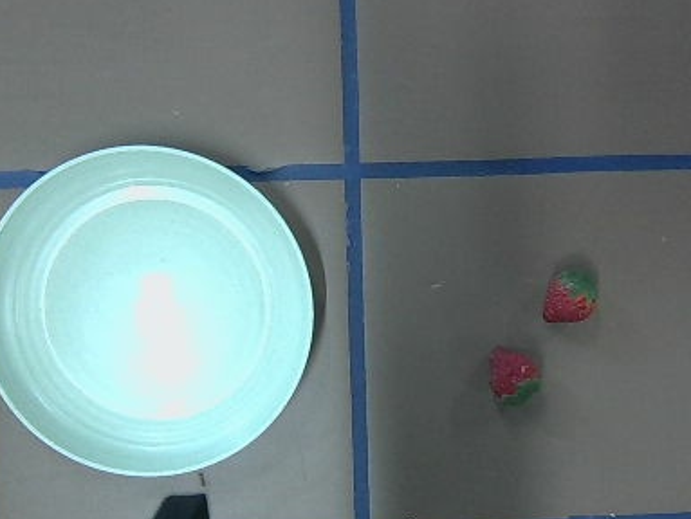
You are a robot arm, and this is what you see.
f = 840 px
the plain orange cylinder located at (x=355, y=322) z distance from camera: not visible
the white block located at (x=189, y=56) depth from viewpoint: no white block in this image
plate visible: yes
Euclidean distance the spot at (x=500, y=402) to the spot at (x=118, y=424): 240 mm
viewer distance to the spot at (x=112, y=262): 522 mm
